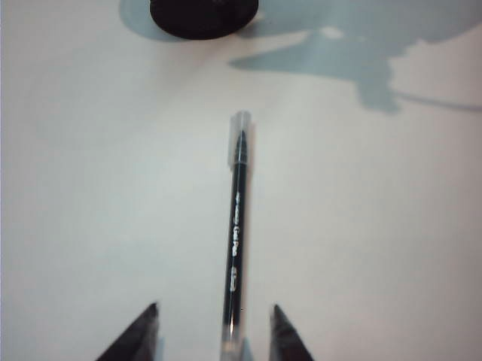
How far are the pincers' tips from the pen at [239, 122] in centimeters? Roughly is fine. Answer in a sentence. It's 13 cm.
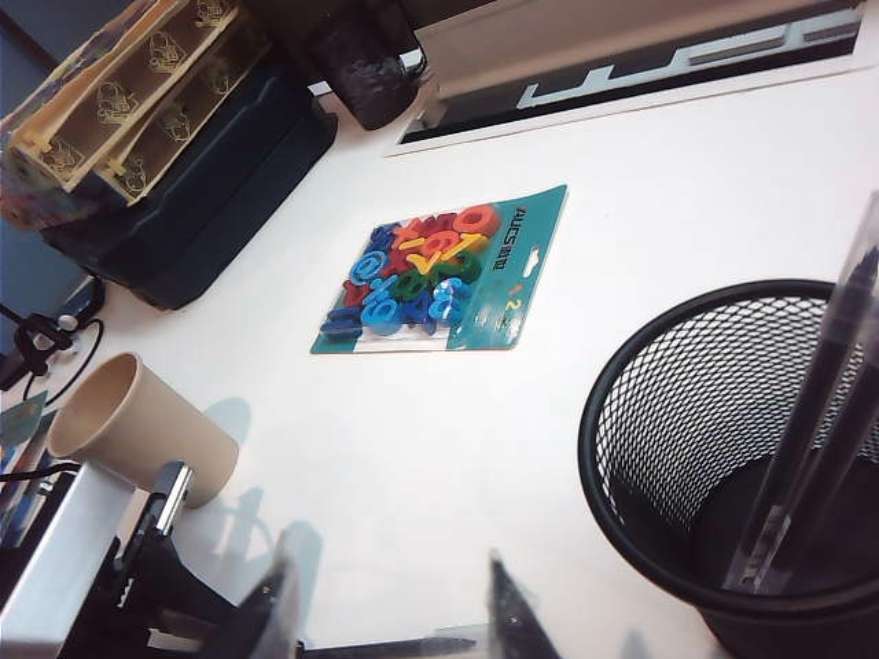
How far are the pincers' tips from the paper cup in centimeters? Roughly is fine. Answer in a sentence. It's 31 cm.
